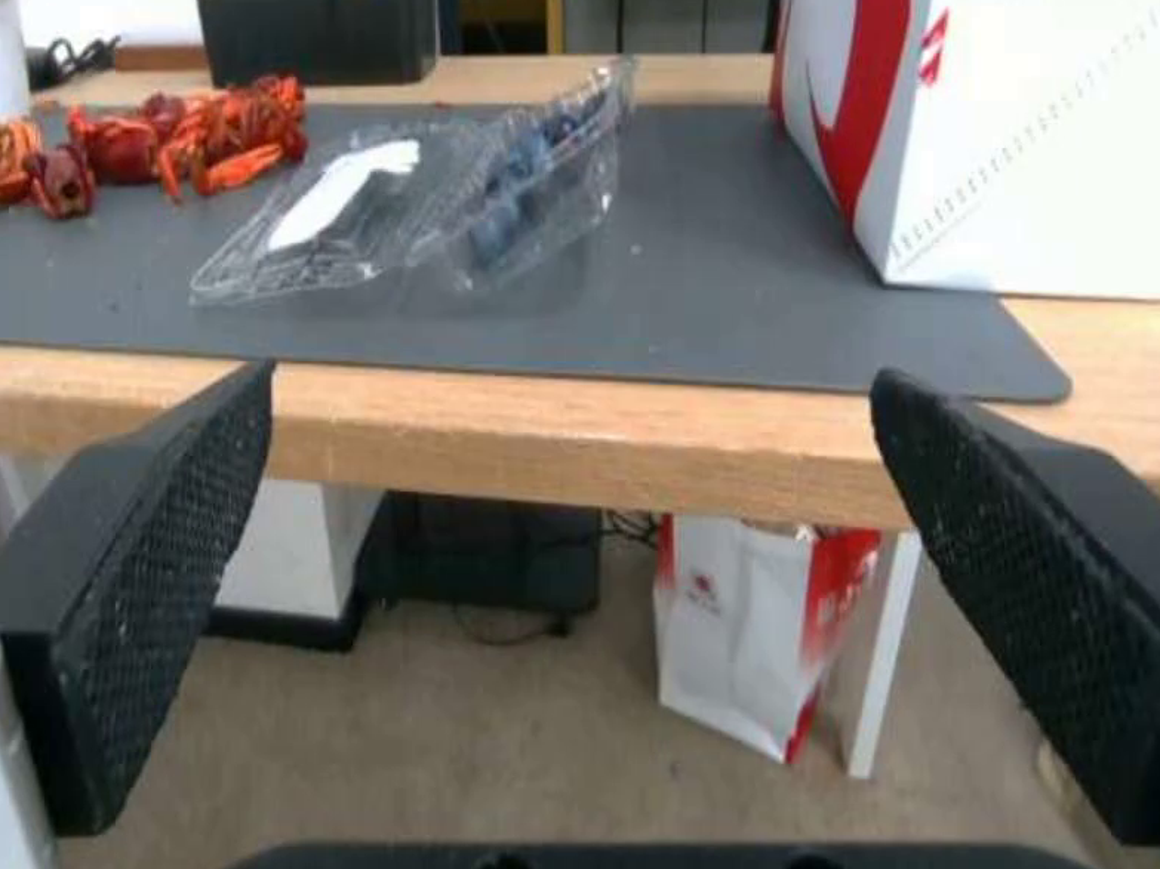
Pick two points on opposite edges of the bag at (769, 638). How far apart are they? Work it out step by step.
Actual size ≈ 25.5 cm
Opposite edges: (657, 624), (837, 647)
Apparent size = sqrt((837 - 657)^2 + (647 - 624)^2) = 181 px
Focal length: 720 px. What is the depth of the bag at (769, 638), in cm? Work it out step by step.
Depth = focal length * actual size / apparent size = 720 * 25.5 / 181 = 101.4 cm
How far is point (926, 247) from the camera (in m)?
0.313
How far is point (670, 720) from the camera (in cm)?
112.9
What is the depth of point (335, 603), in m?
1.224
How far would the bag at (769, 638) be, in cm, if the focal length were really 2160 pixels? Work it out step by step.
Depth = focal length * actual size / apparent size = 2160 * 25.5 / 181 = 304.3 cm
